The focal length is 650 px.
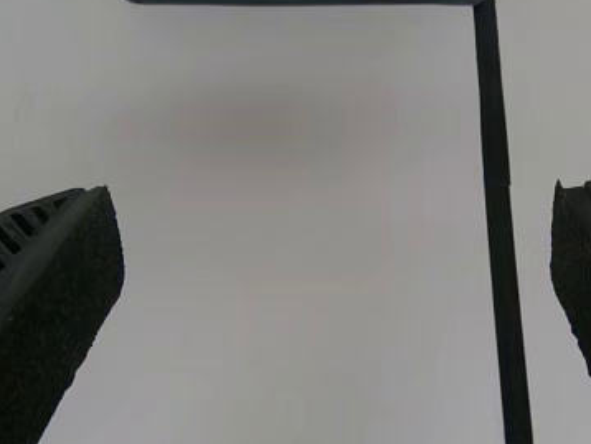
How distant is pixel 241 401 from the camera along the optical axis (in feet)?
1.39

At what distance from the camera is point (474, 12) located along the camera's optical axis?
50.7cm

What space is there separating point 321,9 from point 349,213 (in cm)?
17.9

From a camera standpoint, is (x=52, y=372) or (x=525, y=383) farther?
(x=525, y=383)

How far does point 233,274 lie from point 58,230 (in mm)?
349

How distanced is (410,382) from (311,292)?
3.40 inches

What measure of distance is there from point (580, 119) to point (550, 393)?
8.06 inches

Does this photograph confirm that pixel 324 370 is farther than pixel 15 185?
No

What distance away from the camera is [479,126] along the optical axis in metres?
0.47

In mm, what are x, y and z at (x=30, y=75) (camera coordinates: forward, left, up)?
(516, 201, 113)

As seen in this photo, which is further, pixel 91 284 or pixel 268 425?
pixel 268 425

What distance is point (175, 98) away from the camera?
50.0cm

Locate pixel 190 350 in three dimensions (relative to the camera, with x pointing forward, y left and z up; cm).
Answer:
(43.5, 6.5, -8.1)

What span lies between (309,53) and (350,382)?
24.9 cm

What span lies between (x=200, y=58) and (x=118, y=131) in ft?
0.27

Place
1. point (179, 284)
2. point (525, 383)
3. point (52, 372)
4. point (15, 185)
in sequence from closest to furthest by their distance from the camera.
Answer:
point (52, 372), point (525, 383), point (179, 284), point (15, 185)

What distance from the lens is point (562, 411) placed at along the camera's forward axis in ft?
1.32

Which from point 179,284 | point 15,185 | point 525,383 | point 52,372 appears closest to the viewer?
point 52,372

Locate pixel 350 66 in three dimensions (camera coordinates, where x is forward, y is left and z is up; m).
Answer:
(0.498, -0.043, 0.121)

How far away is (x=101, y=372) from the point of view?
436 millimetres

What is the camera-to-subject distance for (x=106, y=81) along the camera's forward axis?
509 mm

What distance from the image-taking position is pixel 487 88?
483 millimetres

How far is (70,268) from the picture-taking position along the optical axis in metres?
0.10
